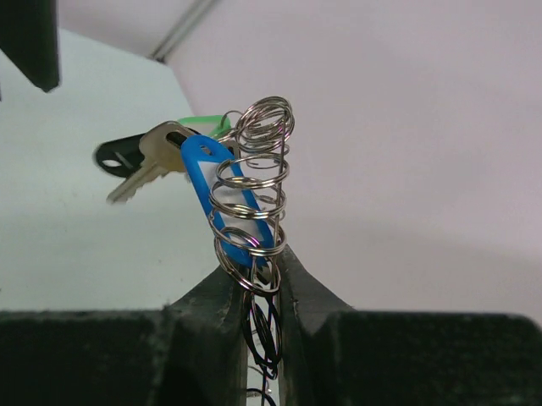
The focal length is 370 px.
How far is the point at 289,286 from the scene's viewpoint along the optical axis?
0.306 feet

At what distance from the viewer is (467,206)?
61.0cm

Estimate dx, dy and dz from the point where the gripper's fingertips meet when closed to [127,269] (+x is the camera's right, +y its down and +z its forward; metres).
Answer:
(-0.203, 0.078, 0.368)

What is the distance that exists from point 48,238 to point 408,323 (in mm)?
513

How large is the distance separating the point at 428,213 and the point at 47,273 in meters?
0.586

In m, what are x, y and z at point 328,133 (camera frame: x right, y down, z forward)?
(0.113, -0.139, 0.725)

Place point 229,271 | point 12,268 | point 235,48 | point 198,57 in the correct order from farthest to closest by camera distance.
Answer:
point 198,57, point 235,48, point 12,268, point 229,271

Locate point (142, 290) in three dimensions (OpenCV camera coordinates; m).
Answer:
(-0.185, 0.126, 0.519)

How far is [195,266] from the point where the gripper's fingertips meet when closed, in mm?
499

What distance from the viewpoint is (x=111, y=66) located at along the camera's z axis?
731 mm

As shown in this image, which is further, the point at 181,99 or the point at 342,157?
the point at 181,99

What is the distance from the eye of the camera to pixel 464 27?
0.605 metres

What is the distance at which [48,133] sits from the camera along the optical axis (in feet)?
1.748

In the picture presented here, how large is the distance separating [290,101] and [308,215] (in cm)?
23.9

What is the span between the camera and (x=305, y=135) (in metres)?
0.749

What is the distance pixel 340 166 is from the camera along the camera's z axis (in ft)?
2.348

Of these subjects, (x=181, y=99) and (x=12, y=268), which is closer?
(x=12, y=268)

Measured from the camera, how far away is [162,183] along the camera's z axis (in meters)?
0.670

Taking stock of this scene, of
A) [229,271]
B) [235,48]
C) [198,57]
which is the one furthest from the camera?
[198,57]

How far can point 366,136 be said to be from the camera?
0.688 m

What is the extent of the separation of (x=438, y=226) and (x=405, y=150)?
144mm

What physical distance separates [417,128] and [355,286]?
12.41 inches

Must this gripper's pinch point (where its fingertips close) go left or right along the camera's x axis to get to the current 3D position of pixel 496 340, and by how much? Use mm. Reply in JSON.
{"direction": "right", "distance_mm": 24}

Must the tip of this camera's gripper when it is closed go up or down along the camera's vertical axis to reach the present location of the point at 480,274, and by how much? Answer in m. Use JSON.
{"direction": "down", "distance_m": 0.101}

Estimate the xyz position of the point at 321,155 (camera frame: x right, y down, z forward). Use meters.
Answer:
(0.100, -0.096, 0.734)

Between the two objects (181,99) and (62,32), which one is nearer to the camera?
(62,32)

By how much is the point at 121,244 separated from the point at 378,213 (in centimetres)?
44.9
